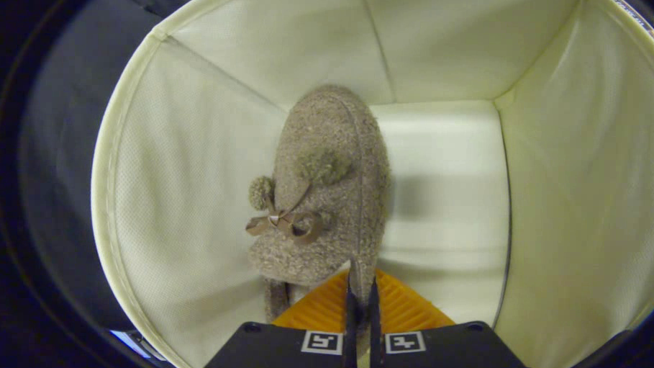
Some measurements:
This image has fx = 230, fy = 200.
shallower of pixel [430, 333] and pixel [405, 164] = pixel [430, 333]
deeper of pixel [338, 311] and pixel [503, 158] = pixel [503, 158]
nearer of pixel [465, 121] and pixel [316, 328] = pixel [316, 328]
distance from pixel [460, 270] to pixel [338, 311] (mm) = 108
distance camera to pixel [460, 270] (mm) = 144
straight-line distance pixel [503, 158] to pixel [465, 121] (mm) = 49
